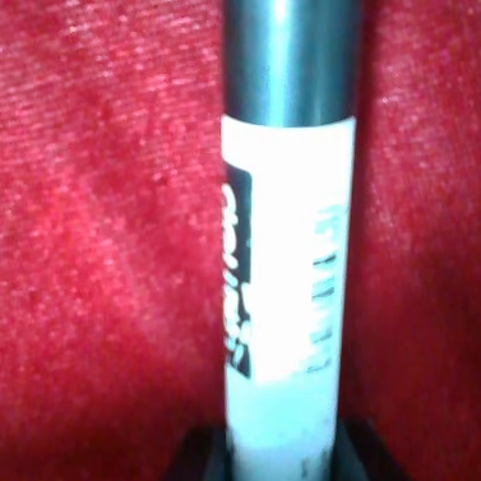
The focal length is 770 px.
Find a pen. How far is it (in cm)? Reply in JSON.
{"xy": [292, 32], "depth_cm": 7.9}
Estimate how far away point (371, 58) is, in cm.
9.4
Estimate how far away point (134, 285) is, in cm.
10.2
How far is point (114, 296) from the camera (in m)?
0.10
